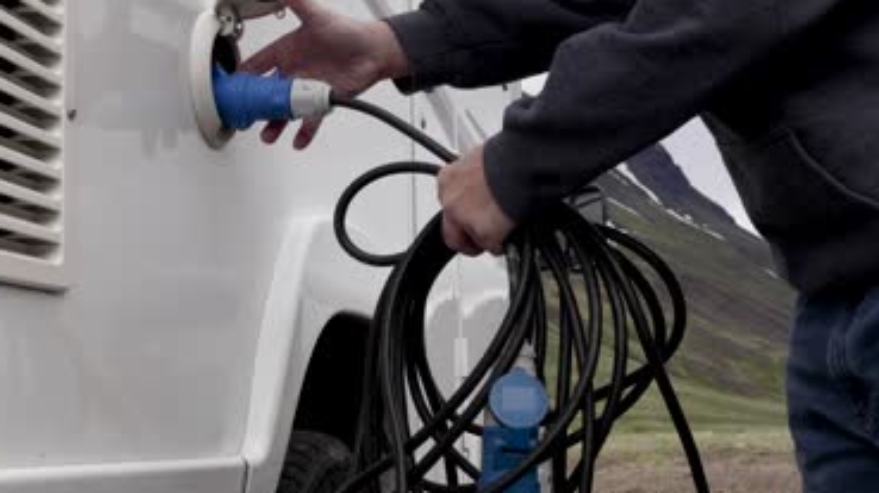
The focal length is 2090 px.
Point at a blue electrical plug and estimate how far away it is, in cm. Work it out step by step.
Pixel: (265, 98)
Edges: (215, 96), (329, 101)
Size in the image = sqrt((329 - 215)^2 + (101 - 96)^2) = 114 px
Actual size ≈ 10.3 cm
Depth = focal length * actual size / size in the image = 2090 * 10.3 / 114 = 188.8 cm
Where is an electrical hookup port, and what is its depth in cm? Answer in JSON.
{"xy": [227, 58], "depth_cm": 192.5}
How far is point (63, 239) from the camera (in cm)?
156.1
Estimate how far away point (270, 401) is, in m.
1.91
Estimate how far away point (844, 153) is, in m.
1.73
